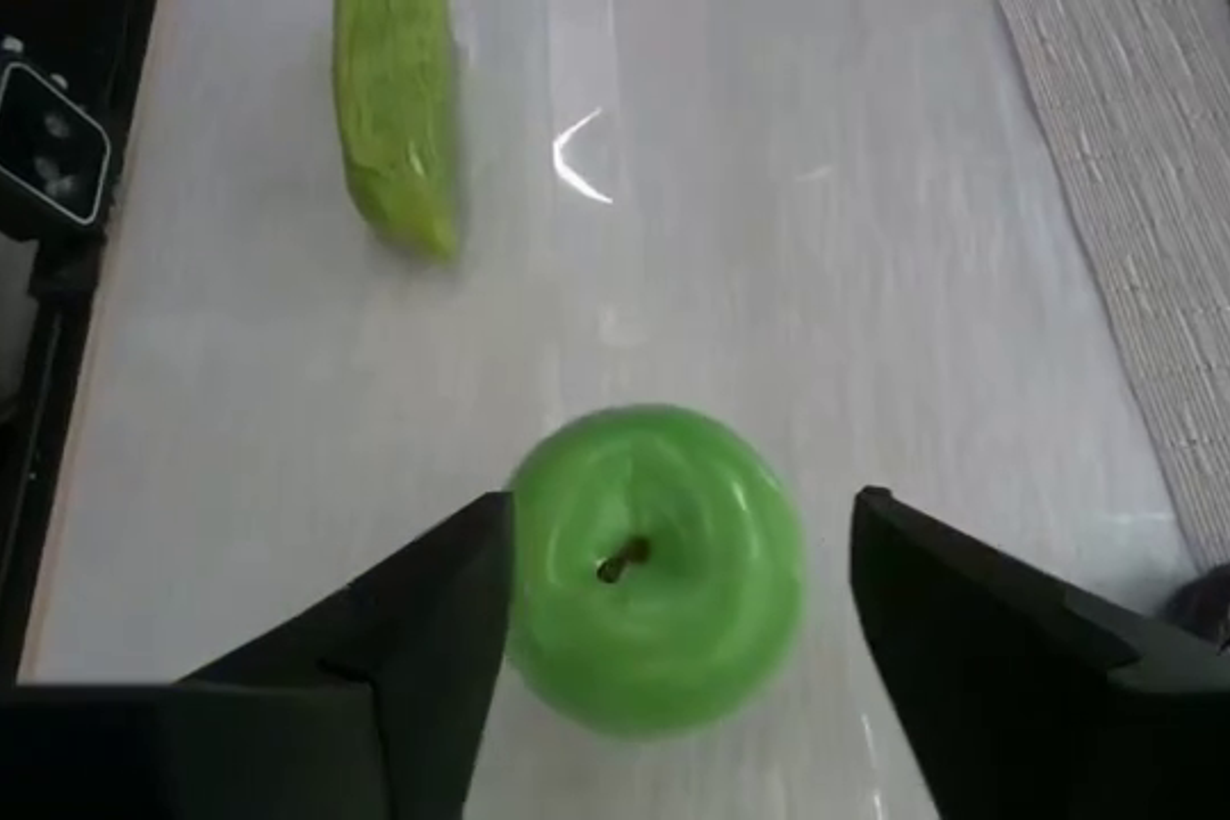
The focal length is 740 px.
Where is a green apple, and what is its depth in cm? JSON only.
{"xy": [650, 566], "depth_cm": 16.6}
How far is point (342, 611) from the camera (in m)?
0.069
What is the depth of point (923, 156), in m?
0.274
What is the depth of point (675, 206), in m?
0.272
